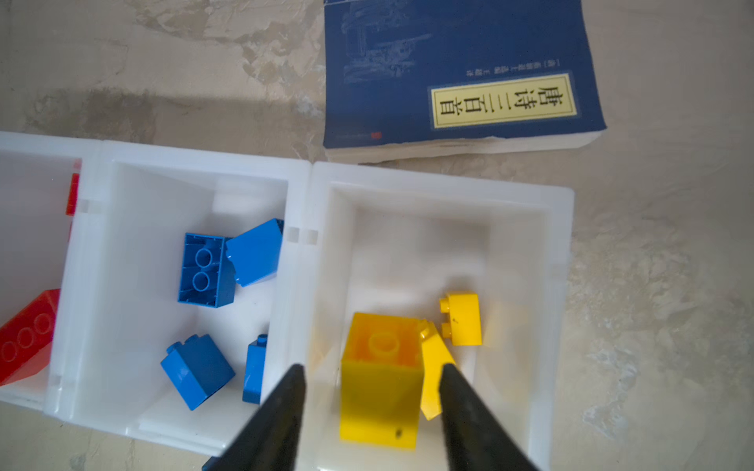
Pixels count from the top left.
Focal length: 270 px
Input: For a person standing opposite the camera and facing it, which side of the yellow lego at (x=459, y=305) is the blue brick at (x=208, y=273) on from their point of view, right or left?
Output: right
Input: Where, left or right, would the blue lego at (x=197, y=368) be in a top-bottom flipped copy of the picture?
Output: left
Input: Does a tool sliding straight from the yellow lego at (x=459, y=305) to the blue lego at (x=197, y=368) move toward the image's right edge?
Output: no
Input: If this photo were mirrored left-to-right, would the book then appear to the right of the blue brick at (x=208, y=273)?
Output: no
